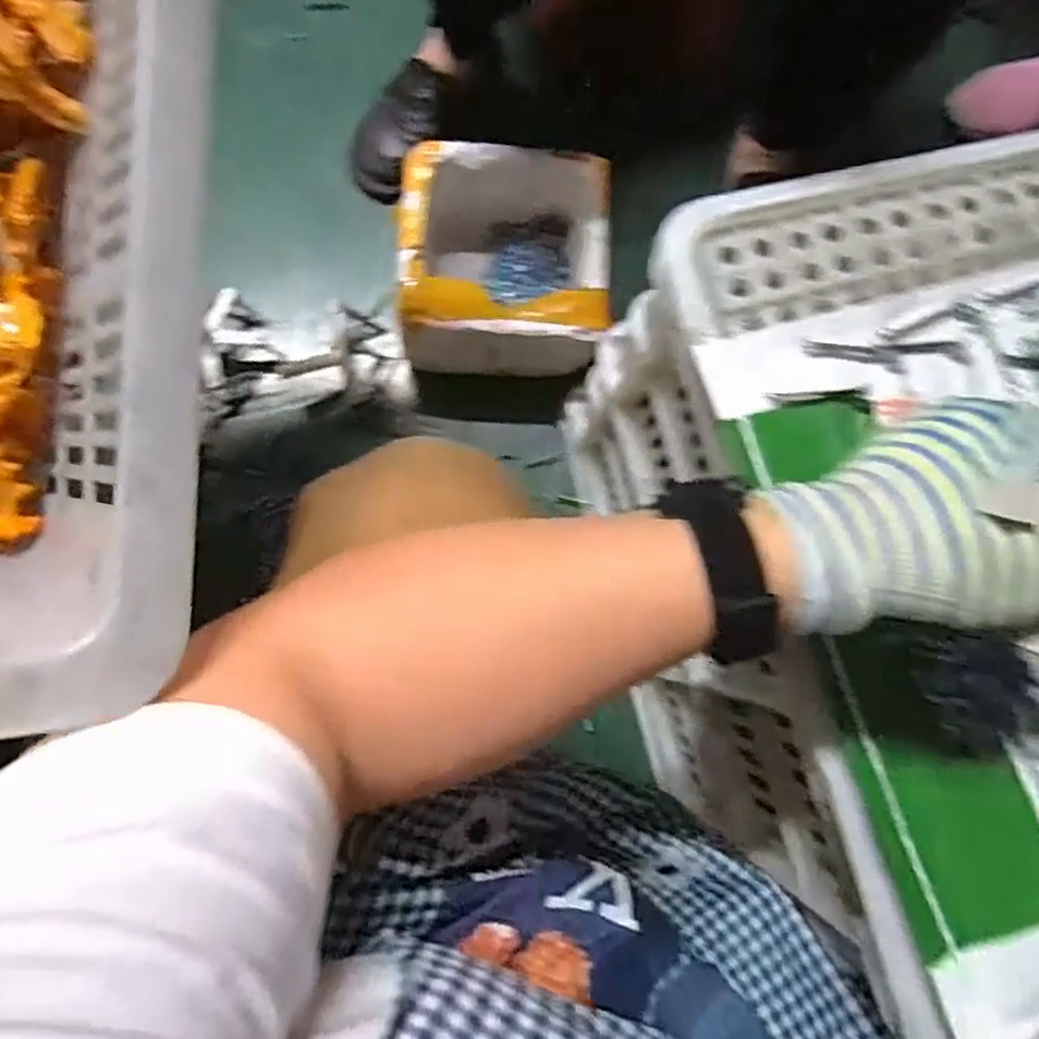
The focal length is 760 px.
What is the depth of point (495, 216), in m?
0.71
